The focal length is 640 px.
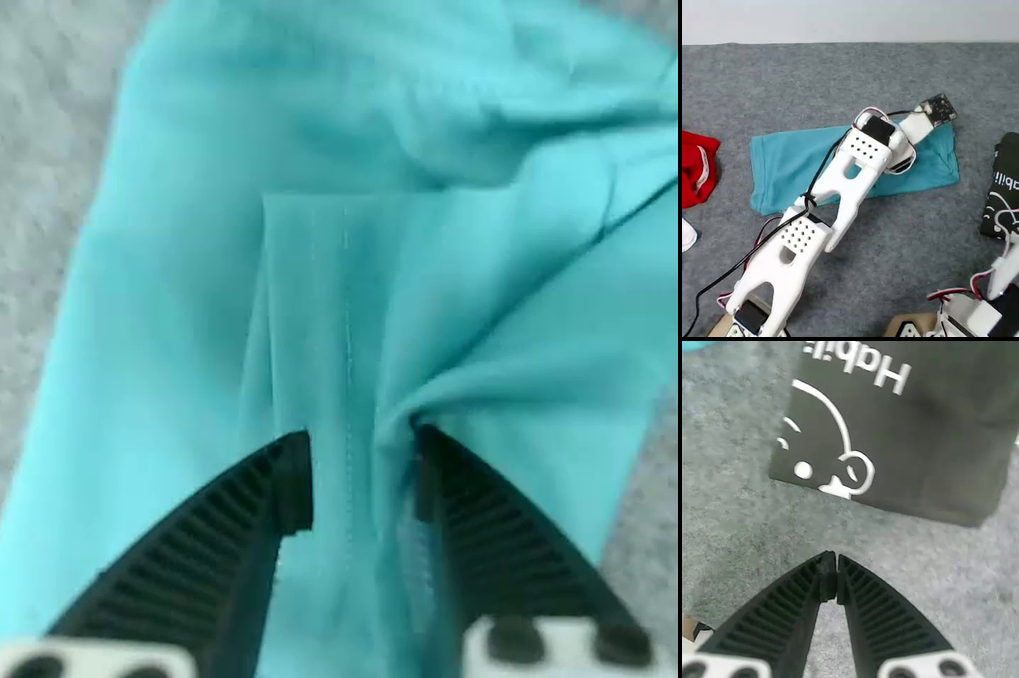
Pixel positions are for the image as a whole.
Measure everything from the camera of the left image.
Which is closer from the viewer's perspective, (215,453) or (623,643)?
(623,643)

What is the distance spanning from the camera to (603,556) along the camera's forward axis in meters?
0.144

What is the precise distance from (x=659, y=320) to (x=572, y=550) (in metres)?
0.056

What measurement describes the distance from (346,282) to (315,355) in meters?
0.017

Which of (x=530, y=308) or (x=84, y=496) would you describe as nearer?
(x=530, y=308)

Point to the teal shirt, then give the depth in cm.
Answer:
(522, 367), 12.7 cm

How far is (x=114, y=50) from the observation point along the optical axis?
158 millimetres

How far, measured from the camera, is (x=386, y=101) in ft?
0.440

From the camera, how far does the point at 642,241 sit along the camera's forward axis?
4.88 inches

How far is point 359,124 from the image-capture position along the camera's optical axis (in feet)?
0.445

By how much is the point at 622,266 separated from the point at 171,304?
96 mm

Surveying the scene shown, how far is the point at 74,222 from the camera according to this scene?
16.3 centimetres

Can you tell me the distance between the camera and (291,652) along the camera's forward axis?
145 mm

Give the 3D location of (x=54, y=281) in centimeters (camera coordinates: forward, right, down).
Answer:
(16.6, -7.3, -1.5)

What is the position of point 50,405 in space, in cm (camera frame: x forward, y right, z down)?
(15.4, -6.9, 1.6)

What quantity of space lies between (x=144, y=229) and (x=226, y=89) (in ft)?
0.117

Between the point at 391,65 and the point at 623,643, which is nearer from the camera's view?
the point at 623,643

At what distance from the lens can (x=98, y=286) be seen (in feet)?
0.489
